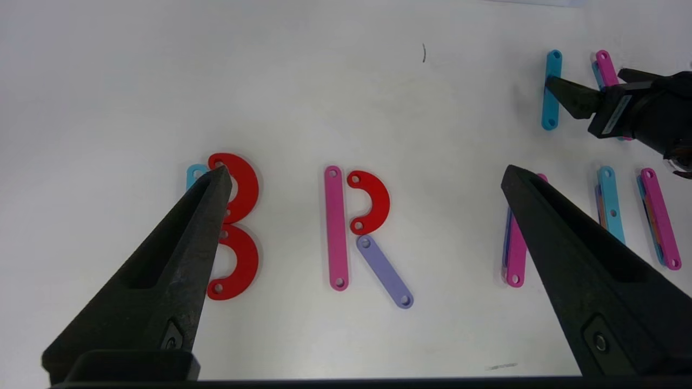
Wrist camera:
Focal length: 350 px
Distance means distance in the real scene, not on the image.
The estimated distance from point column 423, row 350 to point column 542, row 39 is 17.3 inches.
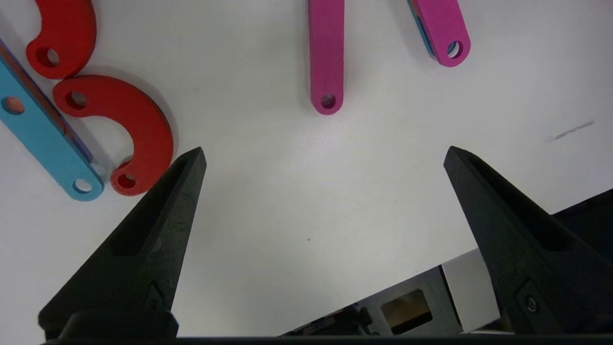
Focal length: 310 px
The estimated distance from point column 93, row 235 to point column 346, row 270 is 7.2 inches.
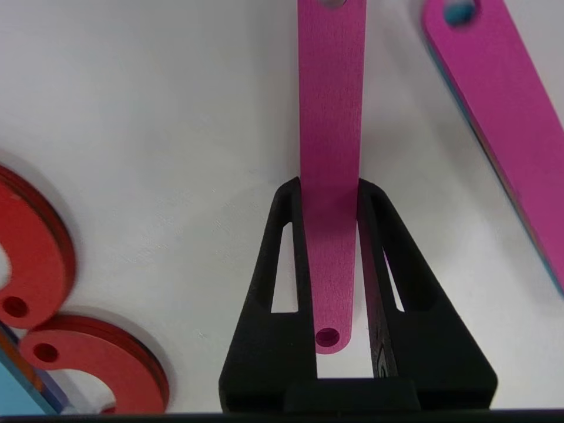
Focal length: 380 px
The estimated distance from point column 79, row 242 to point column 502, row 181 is 5.9 inches.
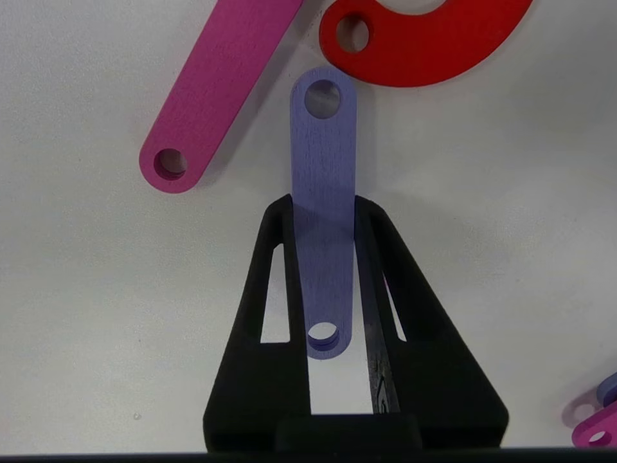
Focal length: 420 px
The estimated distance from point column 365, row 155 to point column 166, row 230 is 2.6 inches.
